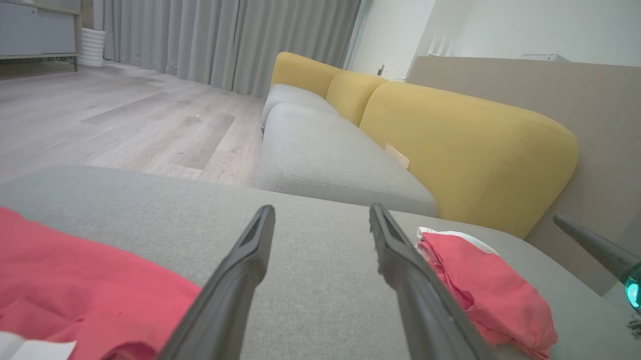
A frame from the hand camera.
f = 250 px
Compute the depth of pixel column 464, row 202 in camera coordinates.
29.9in
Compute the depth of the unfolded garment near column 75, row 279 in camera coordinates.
7.2in
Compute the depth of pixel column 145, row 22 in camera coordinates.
113.4in
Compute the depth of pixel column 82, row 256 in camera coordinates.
7.8in
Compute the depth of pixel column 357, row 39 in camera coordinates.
122.0in
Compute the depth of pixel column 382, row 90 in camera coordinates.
58.2in
